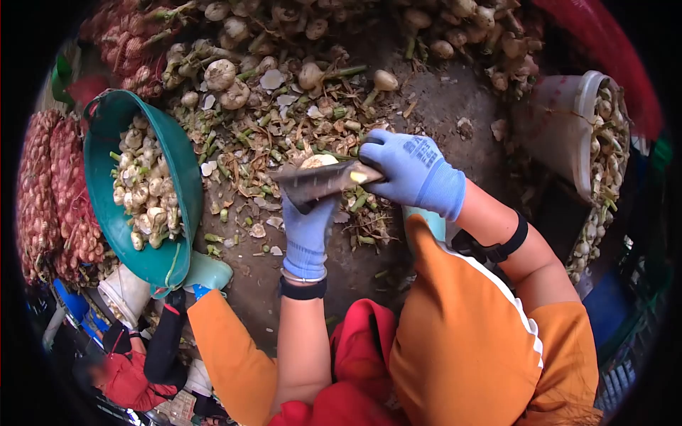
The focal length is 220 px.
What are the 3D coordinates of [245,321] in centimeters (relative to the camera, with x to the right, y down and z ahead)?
(-41.1, 43.0, 73.6)

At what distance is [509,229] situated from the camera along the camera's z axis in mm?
223

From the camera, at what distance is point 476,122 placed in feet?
1.257

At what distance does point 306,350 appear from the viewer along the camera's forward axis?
0.262 m

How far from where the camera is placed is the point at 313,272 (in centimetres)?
26.6

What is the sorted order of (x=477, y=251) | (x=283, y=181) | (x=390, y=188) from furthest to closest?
(x=477, y=251), (x=390, y=188), (x=283, y=181)

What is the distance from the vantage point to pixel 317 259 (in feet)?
0.871

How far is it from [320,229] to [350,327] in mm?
220

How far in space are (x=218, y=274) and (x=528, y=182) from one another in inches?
35.19

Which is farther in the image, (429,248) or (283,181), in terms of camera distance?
(429,248)

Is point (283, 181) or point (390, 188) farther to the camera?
point (390, 188)

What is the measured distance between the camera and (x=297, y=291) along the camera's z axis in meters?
0.277

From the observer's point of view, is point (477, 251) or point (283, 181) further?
point (477, 251)

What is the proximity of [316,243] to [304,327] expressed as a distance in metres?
0.126

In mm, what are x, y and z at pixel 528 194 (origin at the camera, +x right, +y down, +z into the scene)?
(492, -56, 440)

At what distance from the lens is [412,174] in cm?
23.4

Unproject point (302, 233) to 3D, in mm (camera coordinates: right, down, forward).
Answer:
(-53, 22, 255)

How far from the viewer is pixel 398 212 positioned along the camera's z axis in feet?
1.677

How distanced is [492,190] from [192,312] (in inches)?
33.41

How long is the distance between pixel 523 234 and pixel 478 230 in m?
0.072

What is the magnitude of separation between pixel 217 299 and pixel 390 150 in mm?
542

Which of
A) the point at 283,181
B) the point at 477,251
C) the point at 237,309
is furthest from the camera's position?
the point at 237,309

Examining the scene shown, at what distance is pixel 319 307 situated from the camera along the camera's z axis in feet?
0.952
